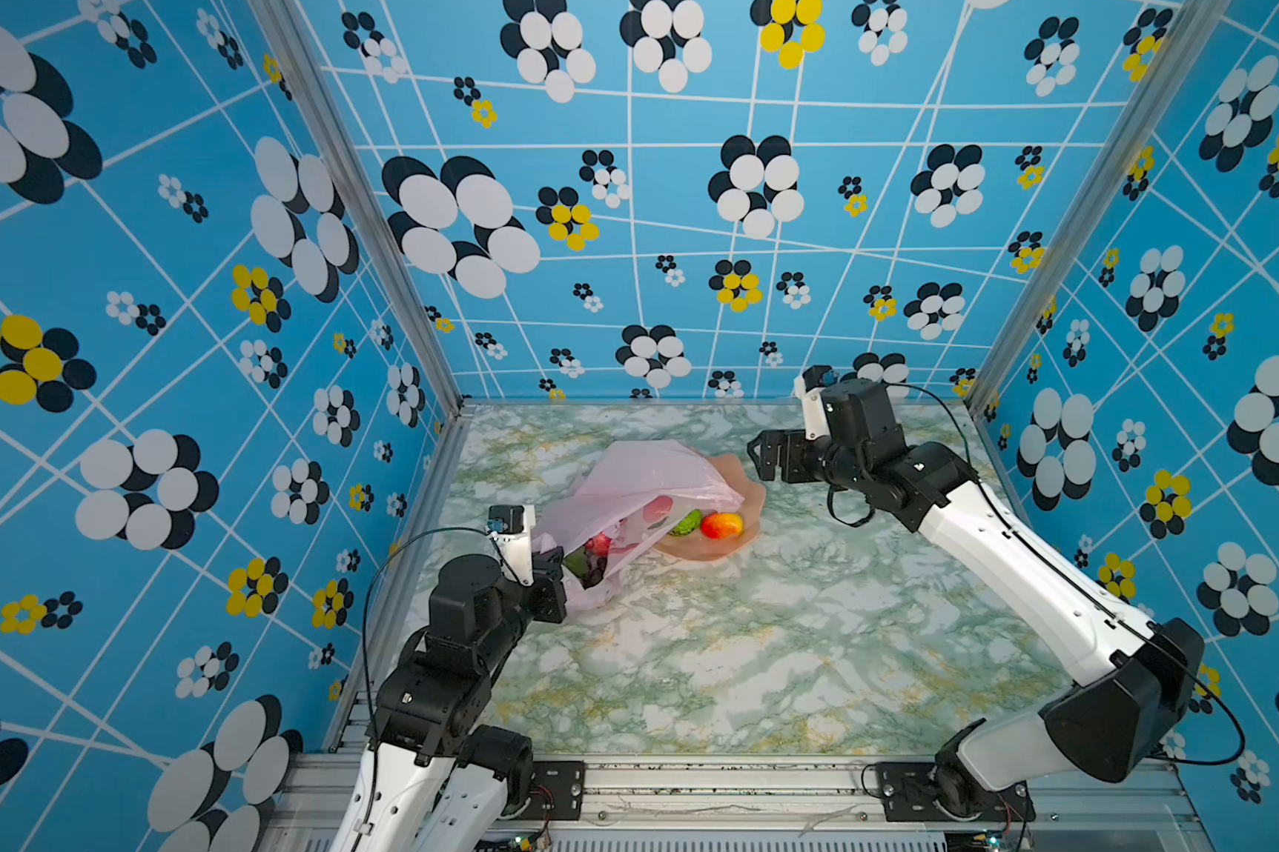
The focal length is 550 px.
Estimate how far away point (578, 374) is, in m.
1.227
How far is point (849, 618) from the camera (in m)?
0.915
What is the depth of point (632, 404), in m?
1.243
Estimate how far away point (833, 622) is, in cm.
90.8
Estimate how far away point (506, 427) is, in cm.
118.5
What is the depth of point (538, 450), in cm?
115.0
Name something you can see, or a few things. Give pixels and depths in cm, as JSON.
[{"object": "green custard apple", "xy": [691, 521], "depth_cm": 96.4}]
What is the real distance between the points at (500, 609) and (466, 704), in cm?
9.0
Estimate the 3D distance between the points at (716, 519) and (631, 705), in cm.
33.3
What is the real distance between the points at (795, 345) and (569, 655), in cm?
75.7
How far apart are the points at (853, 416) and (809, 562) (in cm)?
47.0
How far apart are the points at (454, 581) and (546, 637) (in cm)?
43.1
